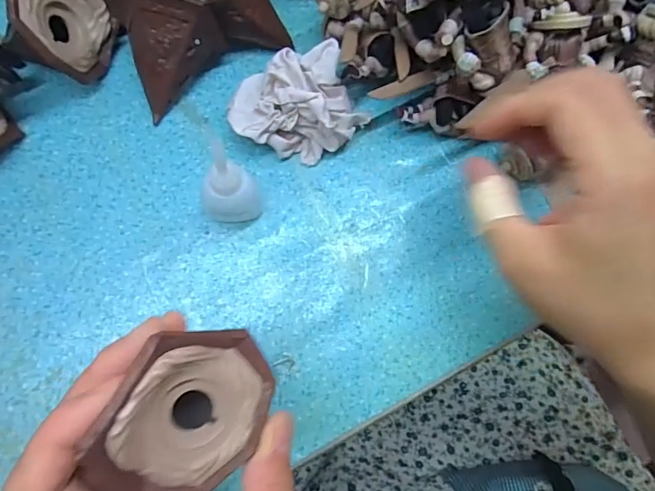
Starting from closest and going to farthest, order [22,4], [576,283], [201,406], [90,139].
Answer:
[201,406]
[576,283]
[22,4]
[90,139]

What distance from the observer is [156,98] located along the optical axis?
286 mm

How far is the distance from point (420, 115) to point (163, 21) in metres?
0.163

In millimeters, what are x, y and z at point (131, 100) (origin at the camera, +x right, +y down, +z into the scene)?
(-130, -95, 298)

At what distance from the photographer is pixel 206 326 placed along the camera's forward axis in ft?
0.895

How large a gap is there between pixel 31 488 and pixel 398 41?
0.906 ft

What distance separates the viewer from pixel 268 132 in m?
0.276

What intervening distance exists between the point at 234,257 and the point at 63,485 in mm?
159

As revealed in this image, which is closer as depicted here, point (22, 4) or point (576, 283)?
point (576, 283)

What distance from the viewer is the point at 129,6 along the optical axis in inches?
10.18

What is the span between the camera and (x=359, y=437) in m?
0.426

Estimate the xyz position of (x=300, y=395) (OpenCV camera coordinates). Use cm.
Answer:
(-1.6, 8.8, 27.0)

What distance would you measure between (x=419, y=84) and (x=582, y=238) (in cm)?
14.2

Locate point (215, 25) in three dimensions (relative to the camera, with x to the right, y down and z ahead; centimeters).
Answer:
(-6.7, -13.2, 27.4)

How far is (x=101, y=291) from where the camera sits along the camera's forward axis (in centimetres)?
27.2

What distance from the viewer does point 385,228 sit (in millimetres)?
295

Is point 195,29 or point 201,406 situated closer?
point 201,406

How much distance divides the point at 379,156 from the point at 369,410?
0.159 metres

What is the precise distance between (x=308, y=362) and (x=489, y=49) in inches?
7.89

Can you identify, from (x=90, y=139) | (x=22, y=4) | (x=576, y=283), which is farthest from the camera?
(x=90, y=139)

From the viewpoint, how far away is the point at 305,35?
1.051ft

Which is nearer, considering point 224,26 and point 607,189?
point 607,189

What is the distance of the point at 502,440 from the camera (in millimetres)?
427
